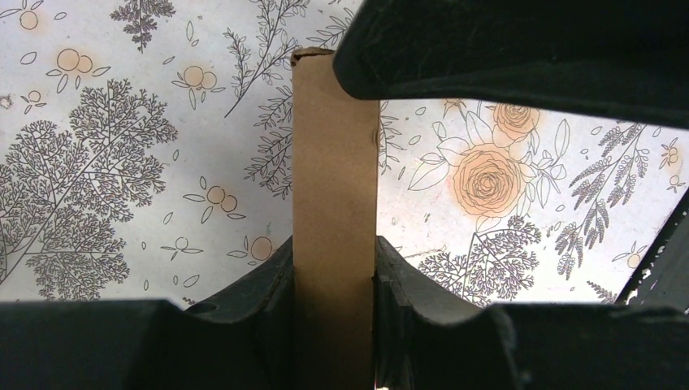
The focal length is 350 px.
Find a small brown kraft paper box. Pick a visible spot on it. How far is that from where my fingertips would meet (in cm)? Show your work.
Where the fingertips would meet: pixel (341, 242), depth ≈ 14.9 cm
Small brown kraft paper box: pixel (335, 119), depth ≈ 9.6 cm
Ahead = object depth - fingertip depth = 9.6 - 14.9 = -5.3 cm
Right of the fingertips ≈ -0.1 cm
Down from the fingertips ≈ -4.0 cm
Straight-line distance = sqrt(ahead^2 + right^2 + down^2) = sqrt((-5.3)^2 + (-0.1)^2 + (-4.0)^2) = 6.6 cm
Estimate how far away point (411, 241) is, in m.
0.193
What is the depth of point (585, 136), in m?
0.195
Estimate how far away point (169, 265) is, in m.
0.183
